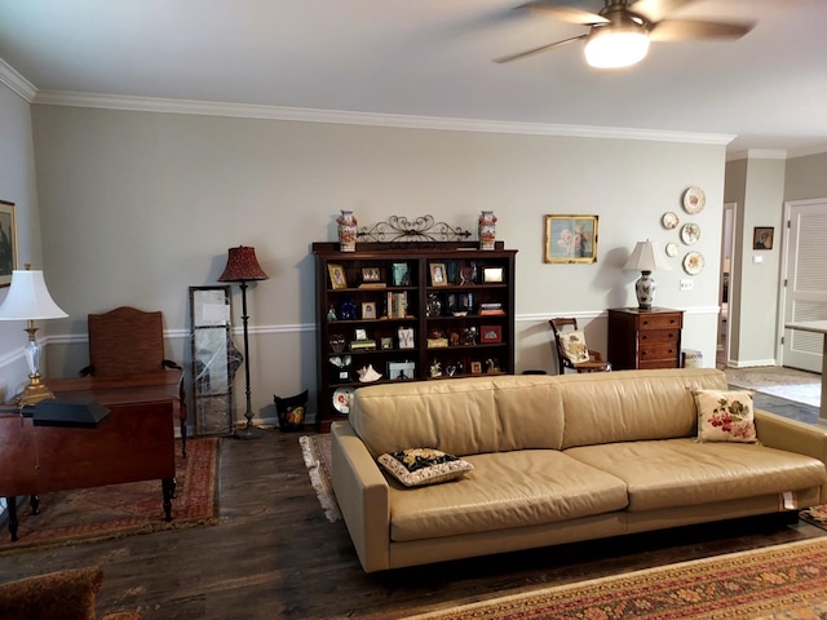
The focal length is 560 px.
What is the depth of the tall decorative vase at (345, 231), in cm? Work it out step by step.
Opposite edges: (346, 210), (349, 252)
Physical span ≈ 35.7 cm
Span in pixels = sqrt((349 - 346)^2 + (252 - 210)^2) = 42 px
Distance from the camera = focal length * physical span / span in pixels = 560 * 35.7 / 42 = 476.0 cm
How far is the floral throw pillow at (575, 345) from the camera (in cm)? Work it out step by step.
Opposite edges: (569, 331), (578, 363)
Physical span ≈ 32.0 cm
Span in pixels = sqrt((578 - 569)^2 + (363 - 331)^2) = 33 px
Distance from the camera = focal length * physical span / span in pixels = 560 * 32.0 / 33 = 543.0 cm
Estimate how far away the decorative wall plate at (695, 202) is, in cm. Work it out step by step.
Opposite edges: (693, 186), (693, 215)
Physical span ≈ 30.9 cm
Span in pixels = 215 - 186 = 29 px
Distance from the camera = focal length * physical span / span in pixels = 560 * 30.9 / 29 = 596.7 cm
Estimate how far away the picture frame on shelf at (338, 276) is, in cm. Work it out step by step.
Opposite edges: (334, 263), (339, 289)
Physical span ≈ 22.4 cm
Span in pixels = sqrt((339 - 334)^2 + (289 - 263)^2) = 26 px
Distance from the camera = focal length * physical span / span in pixels = 560 * 22.4 / 26 = 482.5 cm
